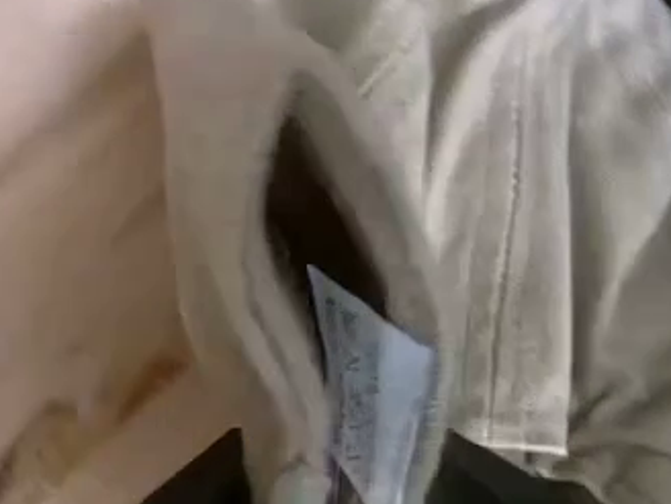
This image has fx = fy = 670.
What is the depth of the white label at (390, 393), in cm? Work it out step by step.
Real size ≈ 1.3 cm
Endpoints: (332, 400), (428, 389)
Size in pixels = √((428 - 332)² + (400 - 389)²) = 97 px
Distance from the camera = focal length × real size / size in pixels = 670 × 1.3 / 97 = 9.0 cm
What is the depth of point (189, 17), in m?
0.106
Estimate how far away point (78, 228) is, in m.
0.112
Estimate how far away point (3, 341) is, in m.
0.110
